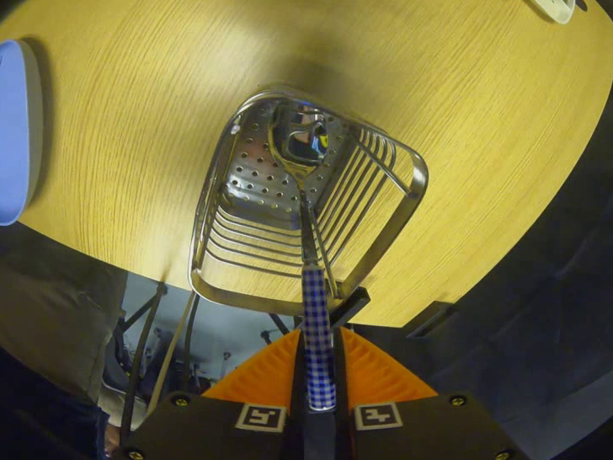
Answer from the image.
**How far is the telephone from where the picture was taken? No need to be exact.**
Not in frame.

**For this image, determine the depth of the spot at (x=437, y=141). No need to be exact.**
0.19 metres.

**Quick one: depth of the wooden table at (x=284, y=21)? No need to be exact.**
0.13 metres.

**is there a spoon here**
Yes.

